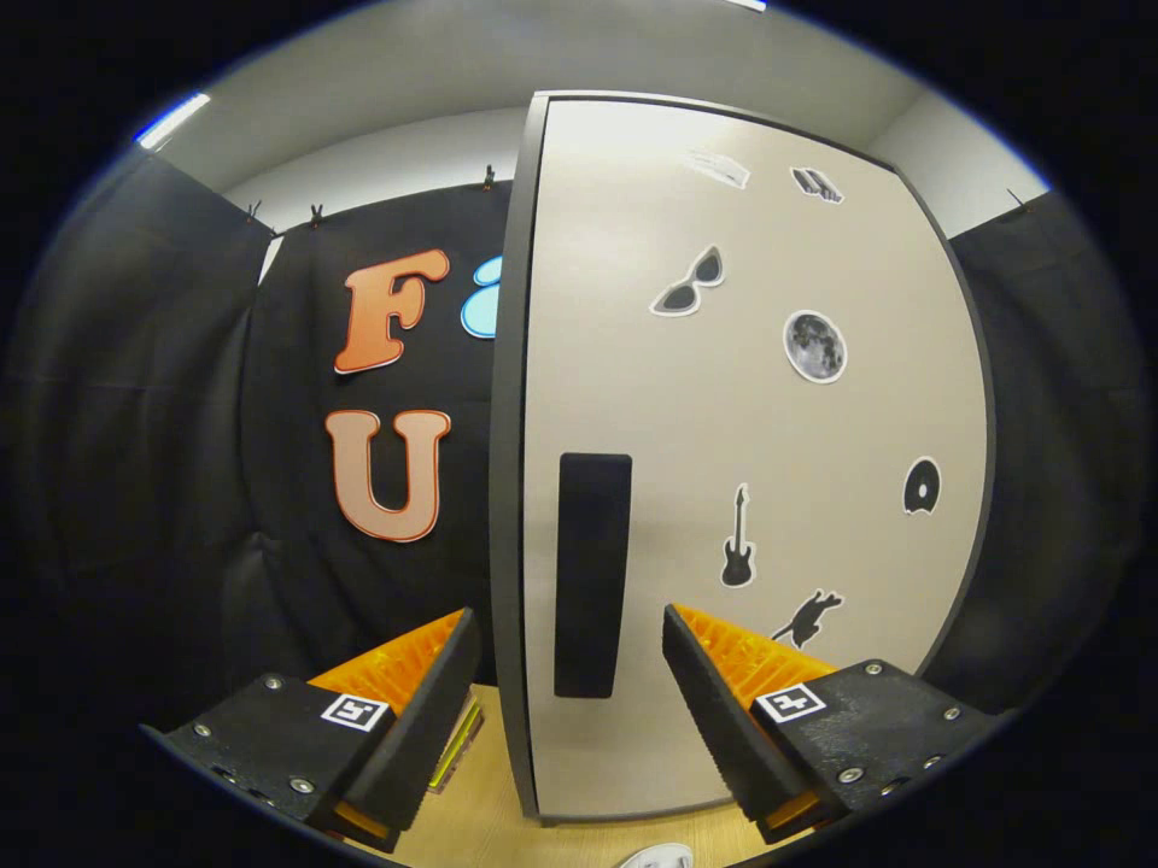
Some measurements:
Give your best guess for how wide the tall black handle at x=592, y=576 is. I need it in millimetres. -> 31 millimetres
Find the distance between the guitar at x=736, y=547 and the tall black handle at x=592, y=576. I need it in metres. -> 0.08 metres
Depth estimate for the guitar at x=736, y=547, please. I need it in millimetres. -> 183 millimetres
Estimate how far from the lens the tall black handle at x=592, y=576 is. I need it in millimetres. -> 170 millimetres
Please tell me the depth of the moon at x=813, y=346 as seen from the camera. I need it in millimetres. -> 181 millimetres
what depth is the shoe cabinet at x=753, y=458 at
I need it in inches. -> 7 inches
